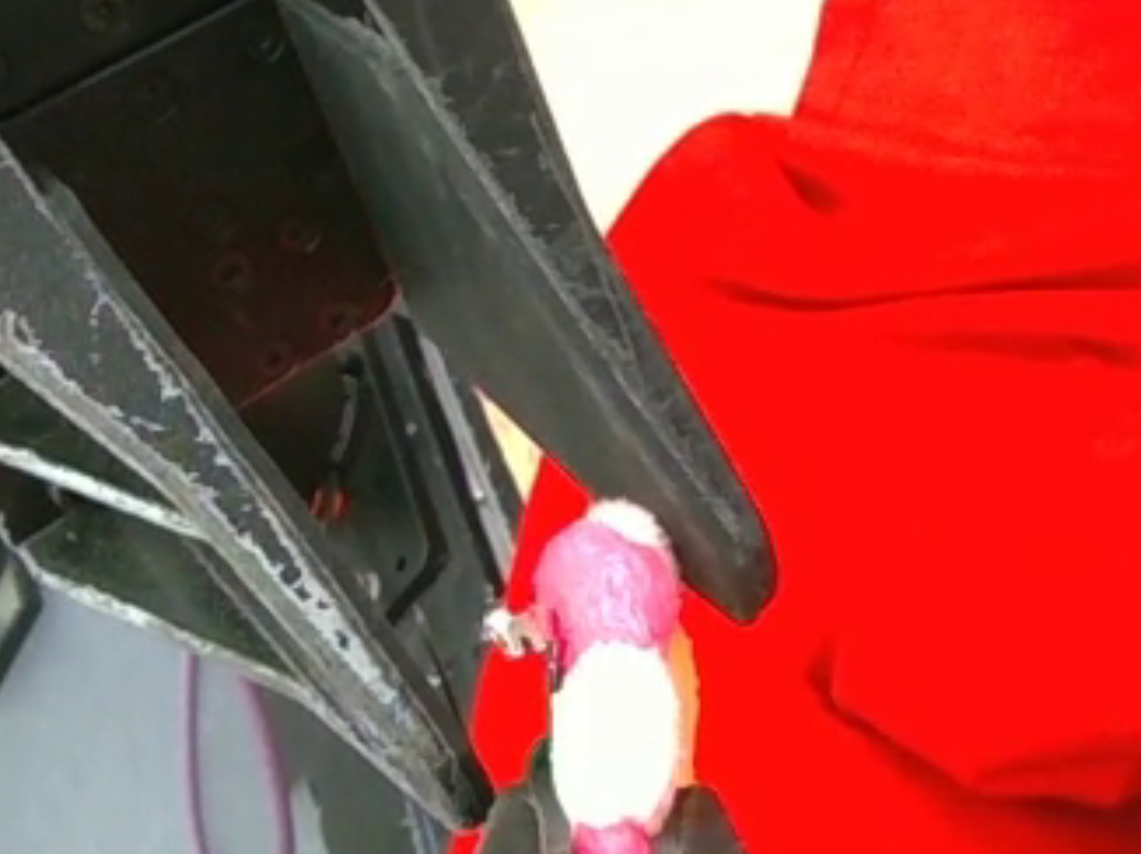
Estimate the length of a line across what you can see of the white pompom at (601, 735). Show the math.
Actual span ~ 1.1 cm
Endpoints: (551, 735), (680, 735)
Span in the image = 680 - 551 = 129 px
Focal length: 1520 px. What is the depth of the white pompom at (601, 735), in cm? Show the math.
Depth = focal length * actual span / span in the image = 1520 * 1.1 / 129 = 13.0 cm
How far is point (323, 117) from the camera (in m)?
0.189
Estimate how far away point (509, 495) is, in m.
0.516
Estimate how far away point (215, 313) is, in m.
0.193
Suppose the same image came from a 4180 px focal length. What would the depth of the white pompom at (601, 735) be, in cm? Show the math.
Depth = focal length * actual span / span in the image = 4180 * 1.1 / 129 = 35.6 cm
